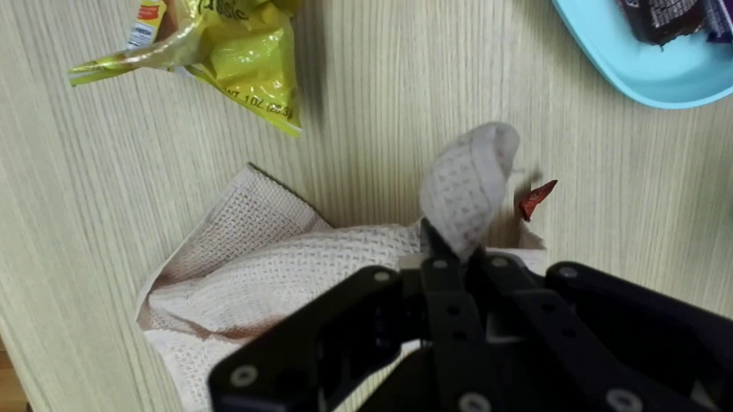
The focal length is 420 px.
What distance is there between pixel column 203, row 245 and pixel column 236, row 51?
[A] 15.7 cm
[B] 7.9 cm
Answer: [A]
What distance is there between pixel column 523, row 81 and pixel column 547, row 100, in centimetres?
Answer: 2.2 cm.
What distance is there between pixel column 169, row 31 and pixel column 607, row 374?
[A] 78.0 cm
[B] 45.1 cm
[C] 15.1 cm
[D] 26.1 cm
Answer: [D]
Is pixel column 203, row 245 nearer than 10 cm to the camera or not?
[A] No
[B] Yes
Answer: [A]
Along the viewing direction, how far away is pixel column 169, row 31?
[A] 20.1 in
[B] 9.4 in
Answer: [B]
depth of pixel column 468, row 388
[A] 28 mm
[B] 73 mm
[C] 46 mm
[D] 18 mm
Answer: [B]
